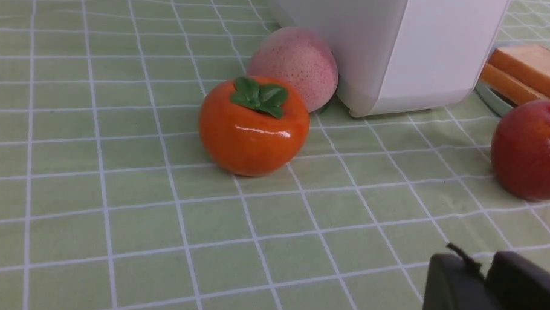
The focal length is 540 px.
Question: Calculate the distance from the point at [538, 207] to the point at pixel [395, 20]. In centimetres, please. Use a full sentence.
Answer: The real-world distance between the point at [538, 207] and the point at pixel [395, 20] is approximately 18.4cm.

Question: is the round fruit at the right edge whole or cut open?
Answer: it looks whole.

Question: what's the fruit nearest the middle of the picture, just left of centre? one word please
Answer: persimmon

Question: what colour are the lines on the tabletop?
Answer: the lines are white.

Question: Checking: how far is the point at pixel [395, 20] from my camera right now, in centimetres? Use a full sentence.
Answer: Looking through the camera, the point at pixel [395, 20] is about 41.2cm away.

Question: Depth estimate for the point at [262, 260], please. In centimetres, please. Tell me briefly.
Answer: From the lens, the point at [262, 260] is about 34.0cm away.

